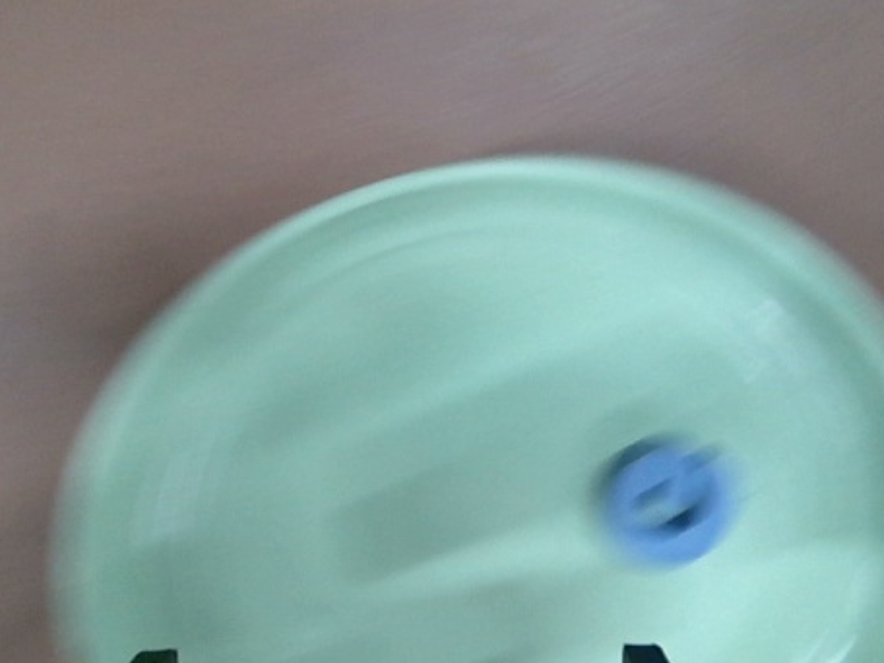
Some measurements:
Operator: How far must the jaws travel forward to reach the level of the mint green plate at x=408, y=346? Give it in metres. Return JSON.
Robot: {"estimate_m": 0.015}
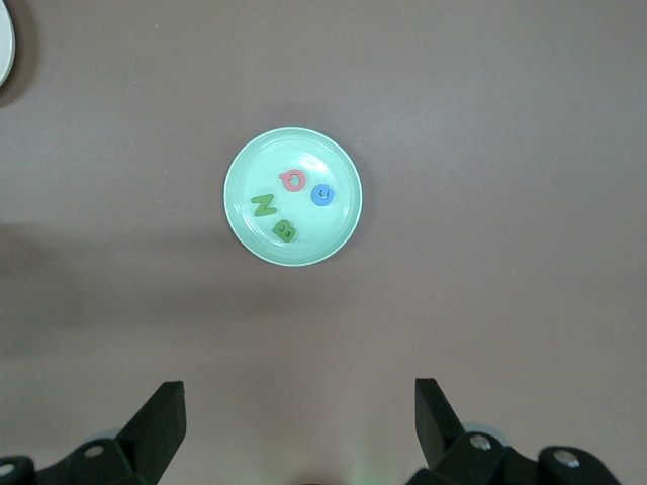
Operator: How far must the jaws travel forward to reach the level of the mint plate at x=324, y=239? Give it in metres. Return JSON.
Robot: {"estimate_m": 0.426}
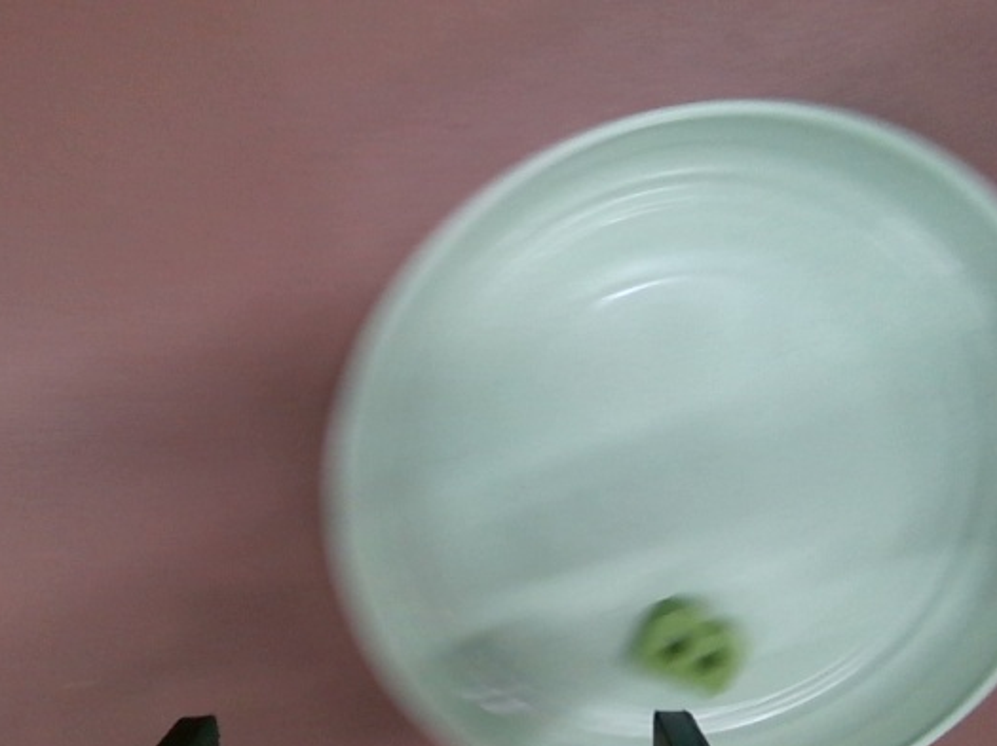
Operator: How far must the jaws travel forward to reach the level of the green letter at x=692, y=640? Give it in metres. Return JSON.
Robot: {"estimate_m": 0.060}
